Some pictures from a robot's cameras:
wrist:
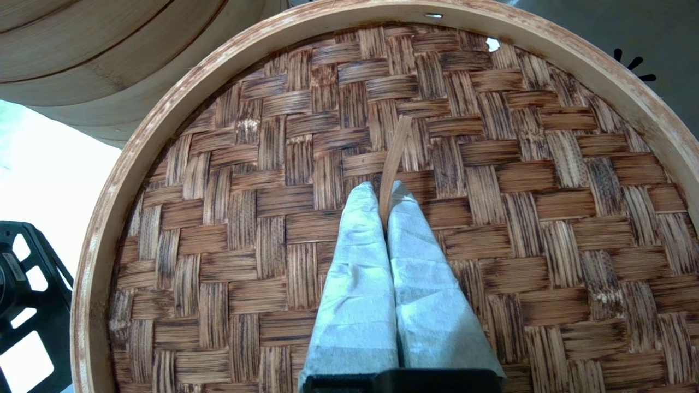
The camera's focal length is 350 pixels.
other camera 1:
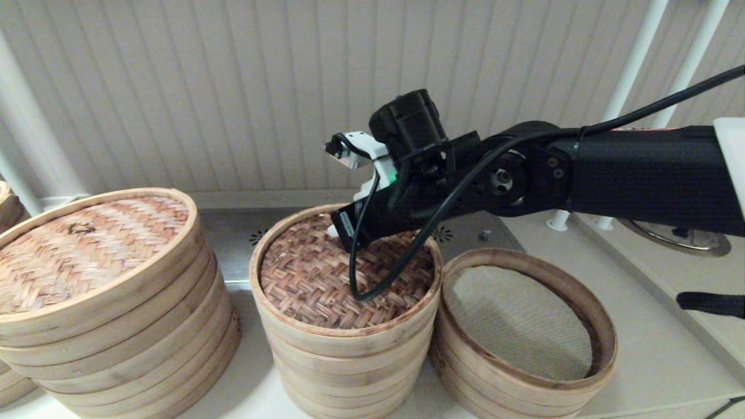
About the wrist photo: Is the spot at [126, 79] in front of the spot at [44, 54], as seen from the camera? nope
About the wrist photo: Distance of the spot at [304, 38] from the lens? approximately 18 cm
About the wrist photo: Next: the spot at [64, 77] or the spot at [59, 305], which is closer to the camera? the spot at [64, 77]
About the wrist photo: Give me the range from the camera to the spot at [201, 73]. approximately 18 cm
